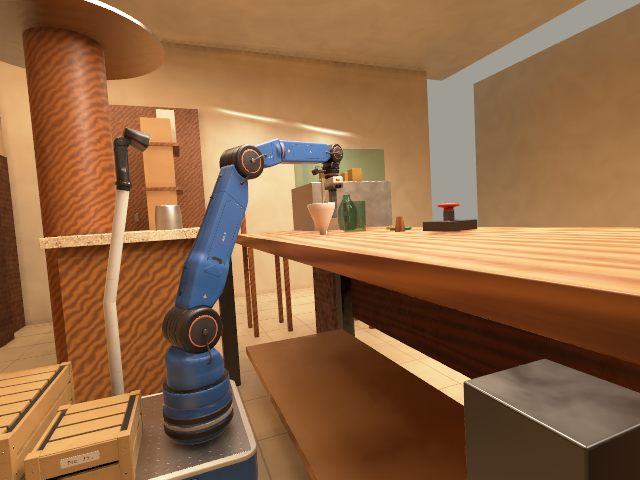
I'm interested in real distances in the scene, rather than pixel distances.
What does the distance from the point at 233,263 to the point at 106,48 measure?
103.45 inches

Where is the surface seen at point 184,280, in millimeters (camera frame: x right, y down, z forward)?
(-422, 126, 1109)

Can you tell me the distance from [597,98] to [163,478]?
18.015ft

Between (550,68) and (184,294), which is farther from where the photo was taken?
(550,68)

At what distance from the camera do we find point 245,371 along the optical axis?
2.198m

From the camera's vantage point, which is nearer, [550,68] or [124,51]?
[124,51]

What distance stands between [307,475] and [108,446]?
2.302 ft

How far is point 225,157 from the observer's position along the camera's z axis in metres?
1.221

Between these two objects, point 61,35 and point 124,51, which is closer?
point 61,35

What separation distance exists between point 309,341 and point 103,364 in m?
1.059

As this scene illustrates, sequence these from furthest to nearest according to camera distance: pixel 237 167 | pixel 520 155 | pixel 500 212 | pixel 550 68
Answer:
pixel 500 212, pixel 520 155, pixel 550 68, pixel 237 167

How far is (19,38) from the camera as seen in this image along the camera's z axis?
205.1cm

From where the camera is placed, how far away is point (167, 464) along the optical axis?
38.33 inches

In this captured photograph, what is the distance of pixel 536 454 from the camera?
0.193m

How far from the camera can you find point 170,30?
3.787 m

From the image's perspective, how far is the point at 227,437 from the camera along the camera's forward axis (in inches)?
42.55

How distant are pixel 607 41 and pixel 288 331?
483.6 centimetres

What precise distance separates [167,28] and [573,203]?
5.253 m

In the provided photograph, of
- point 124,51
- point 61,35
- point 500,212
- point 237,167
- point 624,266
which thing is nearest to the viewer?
point 624,266

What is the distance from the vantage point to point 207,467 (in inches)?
37.64

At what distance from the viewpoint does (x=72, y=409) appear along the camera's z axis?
3.445 feet

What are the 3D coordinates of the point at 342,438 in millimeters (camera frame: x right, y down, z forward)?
(71, 625, 1122)

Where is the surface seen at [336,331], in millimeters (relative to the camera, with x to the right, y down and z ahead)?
(101, 559, 2176)
